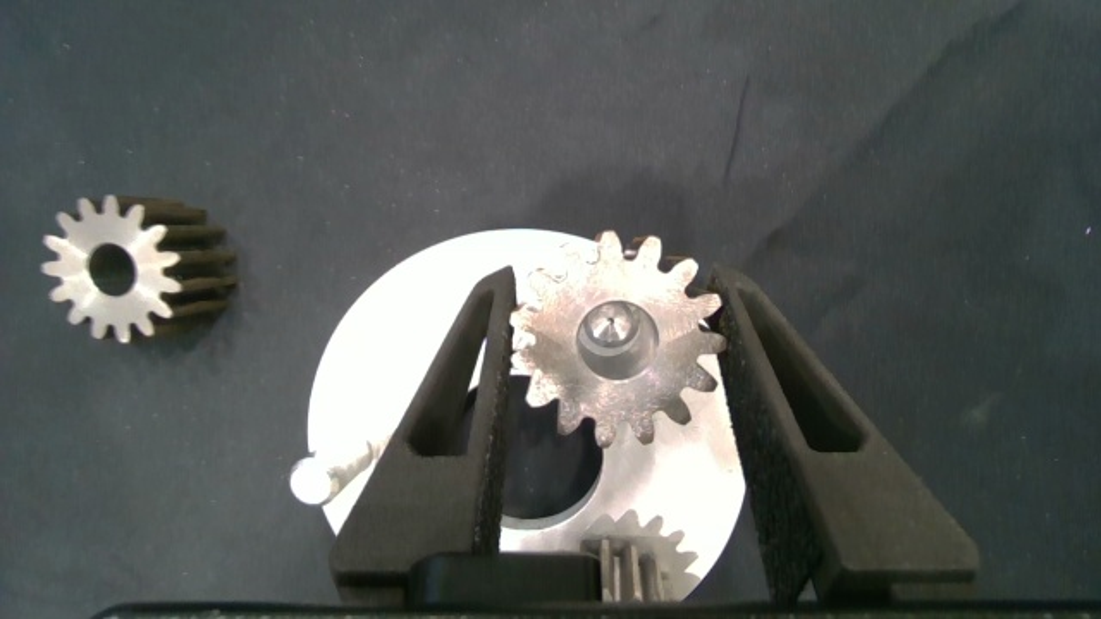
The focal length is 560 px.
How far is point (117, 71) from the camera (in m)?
0.175
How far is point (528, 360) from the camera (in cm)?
10.6
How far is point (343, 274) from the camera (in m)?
0.177
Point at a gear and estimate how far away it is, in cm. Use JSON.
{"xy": [609, 341], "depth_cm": 10.6}
